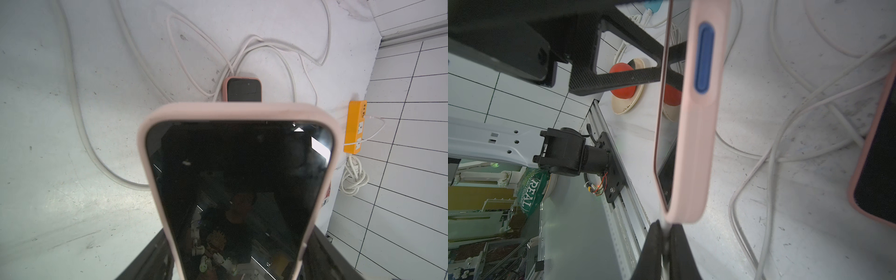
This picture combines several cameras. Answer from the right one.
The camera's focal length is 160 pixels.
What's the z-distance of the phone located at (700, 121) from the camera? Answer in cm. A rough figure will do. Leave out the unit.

5

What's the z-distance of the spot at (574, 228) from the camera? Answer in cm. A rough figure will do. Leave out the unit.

46

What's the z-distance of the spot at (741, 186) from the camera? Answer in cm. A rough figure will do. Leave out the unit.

18

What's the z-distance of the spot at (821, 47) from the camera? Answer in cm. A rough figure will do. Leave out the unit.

17

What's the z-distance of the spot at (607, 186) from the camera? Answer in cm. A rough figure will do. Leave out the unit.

38

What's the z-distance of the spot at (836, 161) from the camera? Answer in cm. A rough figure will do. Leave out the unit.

14

